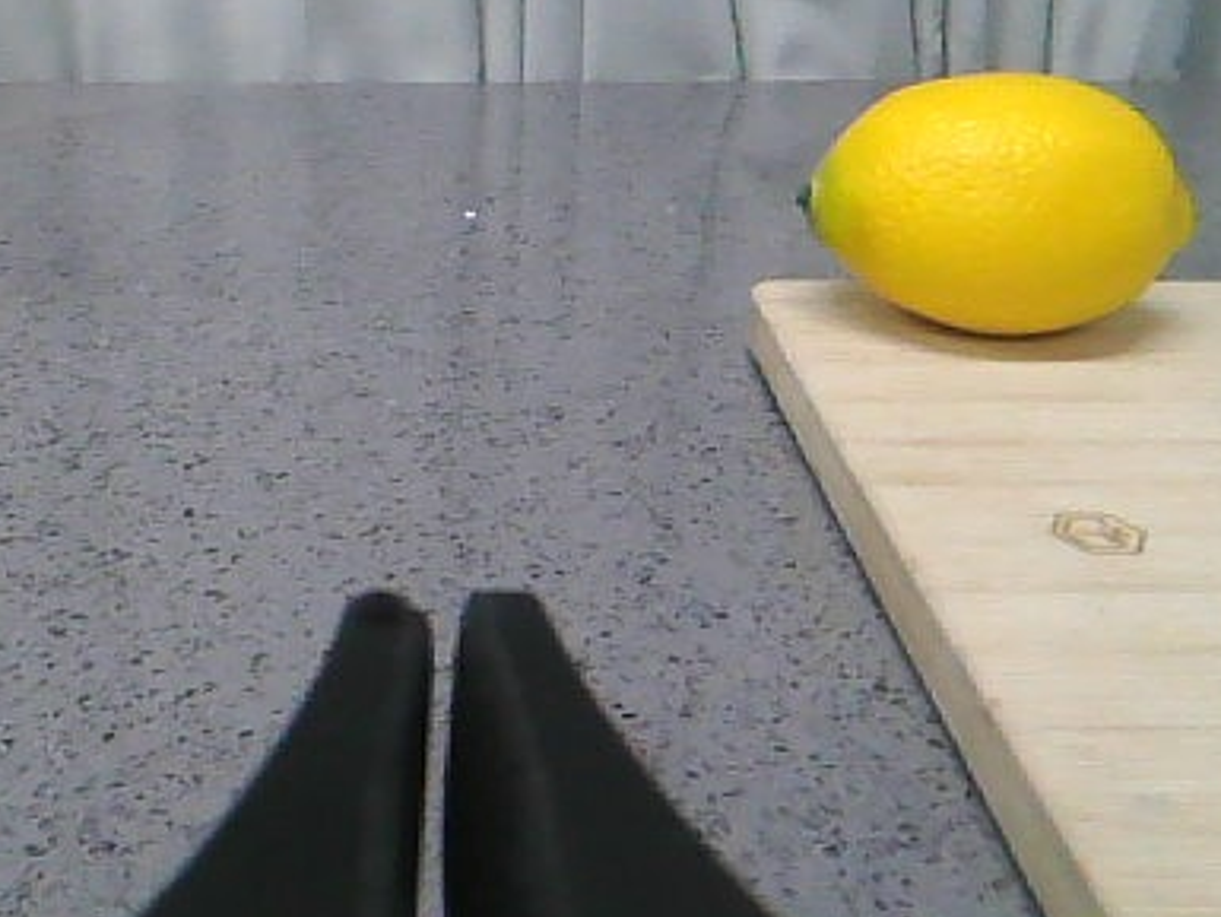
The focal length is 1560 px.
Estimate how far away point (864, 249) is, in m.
0.381
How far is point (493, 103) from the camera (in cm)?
68.9
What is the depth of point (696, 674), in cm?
29.0
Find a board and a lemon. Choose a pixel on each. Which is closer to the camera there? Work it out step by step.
Board: pixel (1152, 531), depth ≈ 30.3 cm
Lemon: pixel (1003, 198), depth ≈ 36.2 cm
Compare the depths: 30.3 < 36.2
Answer: board
